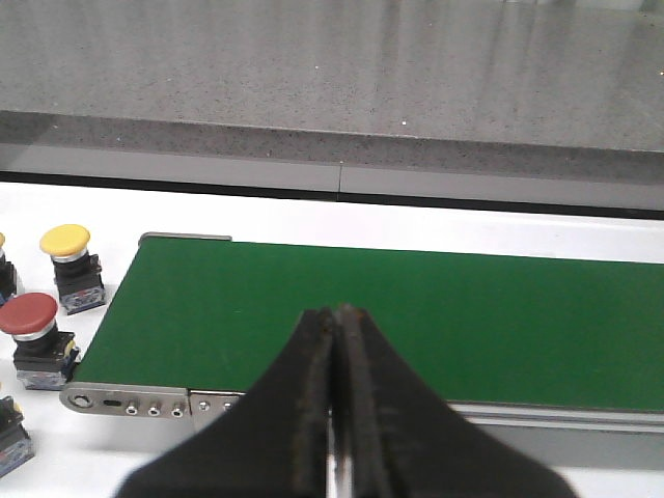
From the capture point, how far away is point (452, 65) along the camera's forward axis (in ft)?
2.437

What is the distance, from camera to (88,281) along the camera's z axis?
1.470ft

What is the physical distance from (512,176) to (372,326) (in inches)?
20.98

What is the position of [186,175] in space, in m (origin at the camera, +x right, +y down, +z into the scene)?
(-0.176, -0.060, 0.613)

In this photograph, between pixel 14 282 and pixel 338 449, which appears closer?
pixel 338 449

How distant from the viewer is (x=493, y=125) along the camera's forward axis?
592 mm

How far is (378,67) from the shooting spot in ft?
2.356

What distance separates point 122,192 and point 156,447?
339mm

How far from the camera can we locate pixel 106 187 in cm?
62.0

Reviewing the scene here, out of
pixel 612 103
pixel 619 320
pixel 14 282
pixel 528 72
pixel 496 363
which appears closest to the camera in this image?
pixel 496 363

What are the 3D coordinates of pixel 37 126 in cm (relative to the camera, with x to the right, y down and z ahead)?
(-32.7, -11.1, 56.9)

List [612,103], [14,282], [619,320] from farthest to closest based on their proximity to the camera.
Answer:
[612,103] → [14,282] → [619,320]

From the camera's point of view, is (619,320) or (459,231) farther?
(459,231)

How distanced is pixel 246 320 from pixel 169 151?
11.41 inches

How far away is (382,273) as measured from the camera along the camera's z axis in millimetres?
422

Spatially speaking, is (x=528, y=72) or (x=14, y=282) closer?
(x=14, y=282)

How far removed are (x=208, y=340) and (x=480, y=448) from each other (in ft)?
1.037

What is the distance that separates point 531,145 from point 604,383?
0.291 m

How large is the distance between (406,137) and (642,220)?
31.4cm

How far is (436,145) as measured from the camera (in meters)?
0.565

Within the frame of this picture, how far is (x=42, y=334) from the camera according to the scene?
14.32 inches

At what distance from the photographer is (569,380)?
346 mm

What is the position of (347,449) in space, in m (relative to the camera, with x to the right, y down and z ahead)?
(0.002, 0.037, 0.086)
